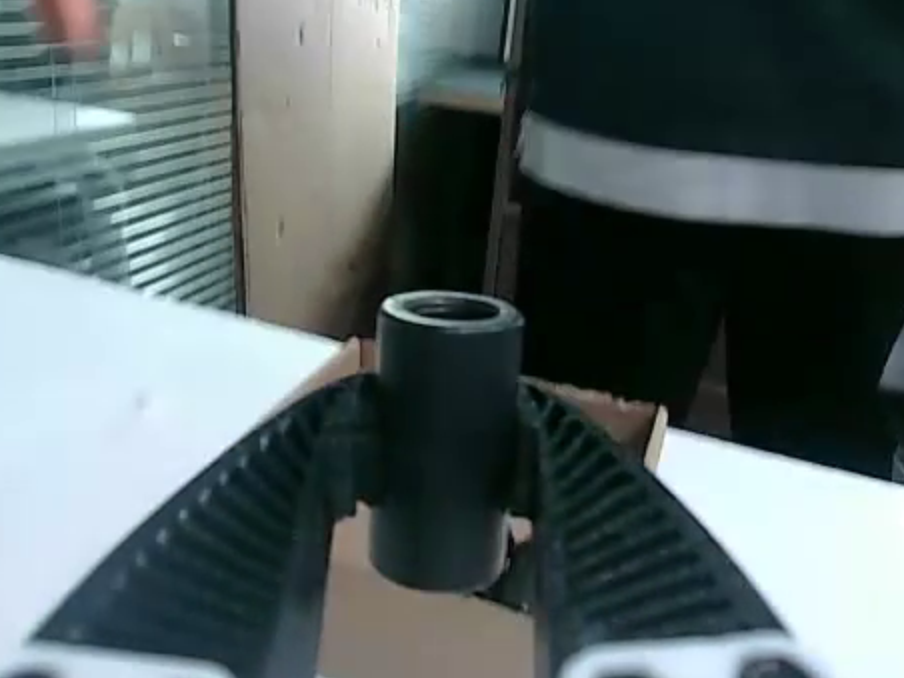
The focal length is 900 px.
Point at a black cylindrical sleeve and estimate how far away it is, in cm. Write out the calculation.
Position in the image: (451, 431)
Edges: (442, 590), (451, 292)
Size in pixels = √((451 - 442)² + (590 - 292)²) = 298 px
Real size ≈ 4.5 cm
Distance = focal length · real size / size in pixels = 900 · 4.5 / 298 = 13.6 cm
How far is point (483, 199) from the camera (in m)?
1.817
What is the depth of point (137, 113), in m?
1.043
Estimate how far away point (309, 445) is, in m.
0.117
